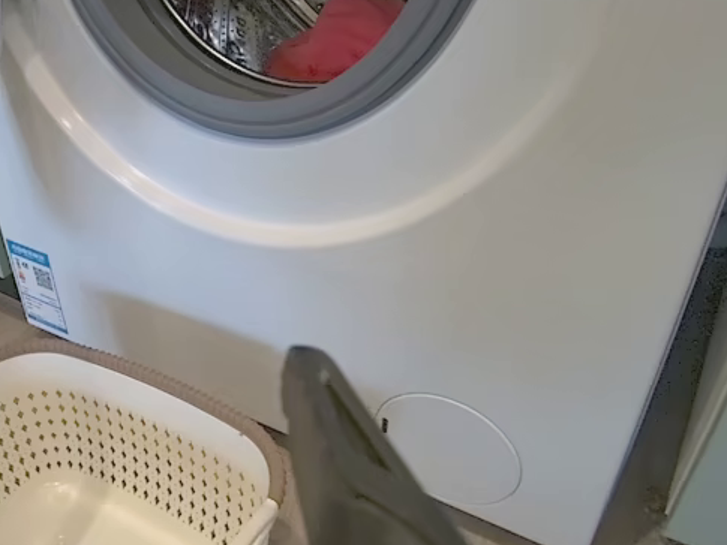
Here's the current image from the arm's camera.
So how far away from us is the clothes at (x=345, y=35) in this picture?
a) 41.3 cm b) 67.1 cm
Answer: b) 67.1 cm
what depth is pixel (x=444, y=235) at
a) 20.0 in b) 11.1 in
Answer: a) 20.0 in
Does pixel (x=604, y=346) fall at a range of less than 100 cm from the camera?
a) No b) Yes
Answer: b) Yes
